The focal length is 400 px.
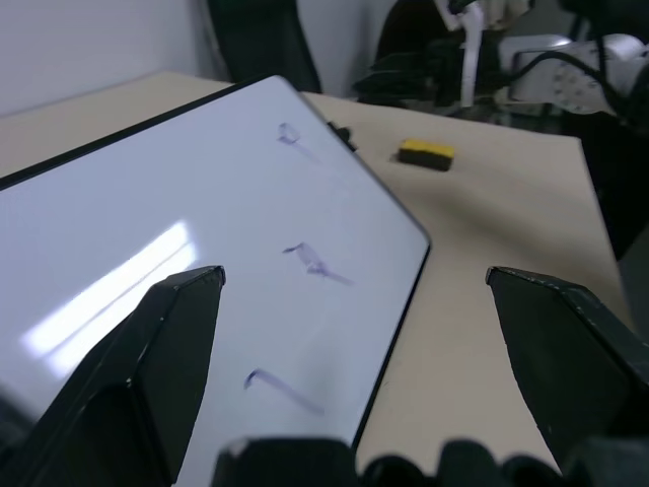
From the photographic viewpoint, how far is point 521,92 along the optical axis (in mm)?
356

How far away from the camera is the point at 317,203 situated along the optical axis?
10.80 inches

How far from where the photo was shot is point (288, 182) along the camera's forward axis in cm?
26.6

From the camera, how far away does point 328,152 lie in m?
0.312

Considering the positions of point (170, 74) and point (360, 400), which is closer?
point (360, 400)

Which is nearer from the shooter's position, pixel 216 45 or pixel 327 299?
pixel 327 299

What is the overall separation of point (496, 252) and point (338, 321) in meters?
0.186

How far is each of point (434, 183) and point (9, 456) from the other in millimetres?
418

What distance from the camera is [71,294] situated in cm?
15.3

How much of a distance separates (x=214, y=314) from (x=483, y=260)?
29.0 cm

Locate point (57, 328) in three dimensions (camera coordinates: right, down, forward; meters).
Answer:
(-0.098, 0.030, 0.145)

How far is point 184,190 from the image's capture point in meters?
0.210

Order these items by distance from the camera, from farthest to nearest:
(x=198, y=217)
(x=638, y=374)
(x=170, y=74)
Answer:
1. (x=170, y=74)
2. (x=198, y=217)
3. (x=638, y=374)

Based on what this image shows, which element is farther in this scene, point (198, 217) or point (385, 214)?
point (385, 214)

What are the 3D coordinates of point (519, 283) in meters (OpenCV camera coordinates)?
(0.044, 0.008, 0.089)

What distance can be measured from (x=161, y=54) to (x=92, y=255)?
768mm

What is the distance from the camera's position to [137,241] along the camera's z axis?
0.593 ft

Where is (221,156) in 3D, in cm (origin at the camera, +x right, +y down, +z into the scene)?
(-6.2, -5.4, 23.9)

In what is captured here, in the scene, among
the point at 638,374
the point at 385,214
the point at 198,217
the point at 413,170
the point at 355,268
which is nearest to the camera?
the point at 638,374

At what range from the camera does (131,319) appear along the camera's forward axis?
68mm

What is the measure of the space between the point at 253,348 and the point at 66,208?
0.338ft

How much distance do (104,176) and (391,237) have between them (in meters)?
0.201

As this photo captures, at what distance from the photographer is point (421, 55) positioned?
14.68 inches
